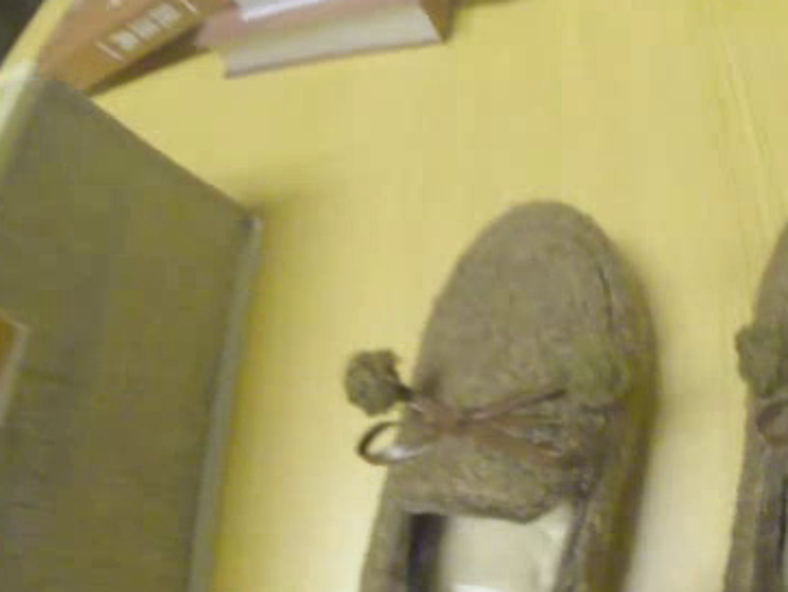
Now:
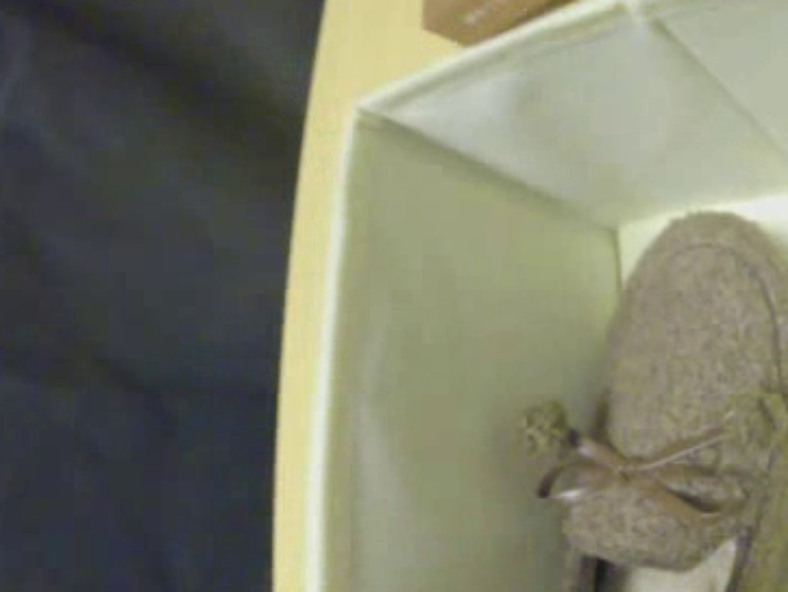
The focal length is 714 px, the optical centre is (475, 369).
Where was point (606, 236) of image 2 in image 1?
hidden
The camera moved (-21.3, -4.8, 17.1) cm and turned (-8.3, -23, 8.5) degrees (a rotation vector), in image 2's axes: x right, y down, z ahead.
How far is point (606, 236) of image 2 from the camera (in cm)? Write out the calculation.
Same point in image 1: hidden, so can't triangulate
Depth ~ 32.1 cm
